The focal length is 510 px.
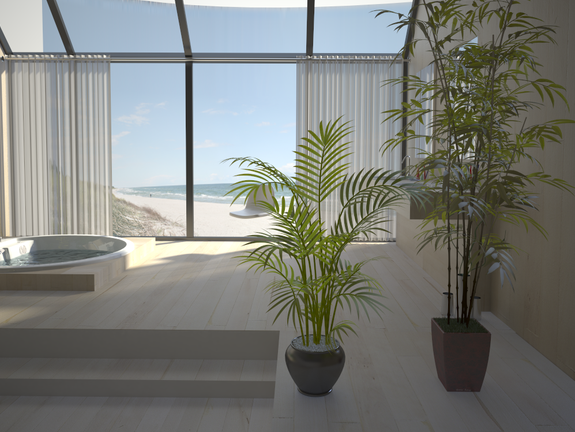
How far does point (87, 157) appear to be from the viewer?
5.79 metres

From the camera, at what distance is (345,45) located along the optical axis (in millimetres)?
15417

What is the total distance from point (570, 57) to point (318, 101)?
353 centimetres

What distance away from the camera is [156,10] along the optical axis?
15.0 meters

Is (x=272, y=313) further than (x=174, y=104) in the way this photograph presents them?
No

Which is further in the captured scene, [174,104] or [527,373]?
[174,104]

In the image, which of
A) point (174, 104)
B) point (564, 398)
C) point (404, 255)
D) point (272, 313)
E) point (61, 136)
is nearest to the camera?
point (564, 398)

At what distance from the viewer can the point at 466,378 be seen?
7.30 ft

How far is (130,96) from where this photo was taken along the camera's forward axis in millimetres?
15027

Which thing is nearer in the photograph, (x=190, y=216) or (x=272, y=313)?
(x=272, y=313)

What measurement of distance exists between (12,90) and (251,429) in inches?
195

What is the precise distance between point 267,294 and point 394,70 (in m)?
3.16

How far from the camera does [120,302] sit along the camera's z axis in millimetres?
3514

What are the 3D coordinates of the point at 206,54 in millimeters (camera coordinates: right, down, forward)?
(-929, -1846, 5728)

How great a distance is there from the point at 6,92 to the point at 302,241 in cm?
503

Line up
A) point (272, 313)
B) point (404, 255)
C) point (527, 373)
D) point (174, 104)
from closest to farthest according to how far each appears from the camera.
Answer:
point (527, 373), point (272, 313), point (404, 255), point (174, 104)

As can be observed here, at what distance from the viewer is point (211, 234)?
16.2 meters

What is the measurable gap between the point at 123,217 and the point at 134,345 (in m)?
13.0

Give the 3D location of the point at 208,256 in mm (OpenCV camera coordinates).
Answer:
(-777, 398, 5062)

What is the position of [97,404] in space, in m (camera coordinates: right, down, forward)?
(-0.97, 0.96, 2.68)

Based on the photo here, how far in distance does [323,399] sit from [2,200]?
16.4 feet

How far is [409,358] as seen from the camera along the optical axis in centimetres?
259

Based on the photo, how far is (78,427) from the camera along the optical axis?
2.46m
